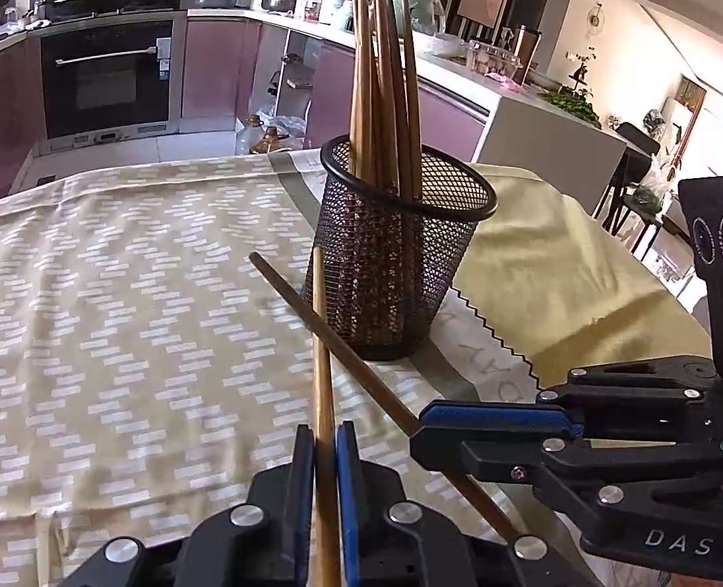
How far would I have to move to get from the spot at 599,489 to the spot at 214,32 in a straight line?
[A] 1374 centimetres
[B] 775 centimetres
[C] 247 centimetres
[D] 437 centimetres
C
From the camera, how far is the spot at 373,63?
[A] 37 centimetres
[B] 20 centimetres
B
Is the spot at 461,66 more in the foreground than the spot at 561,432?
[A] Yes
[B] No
B
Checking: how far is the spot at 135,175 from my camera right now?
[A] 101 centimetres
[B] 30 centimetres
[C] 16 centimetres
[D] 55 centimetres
B
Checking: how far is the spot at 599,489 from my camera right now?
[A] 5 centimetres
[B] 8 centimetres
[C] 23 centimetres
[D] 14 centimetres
B
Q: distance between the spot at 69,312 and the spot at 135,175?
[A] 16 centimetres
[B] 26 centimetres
A
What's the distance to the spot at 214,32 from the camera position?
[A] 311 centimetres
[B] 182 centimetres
B
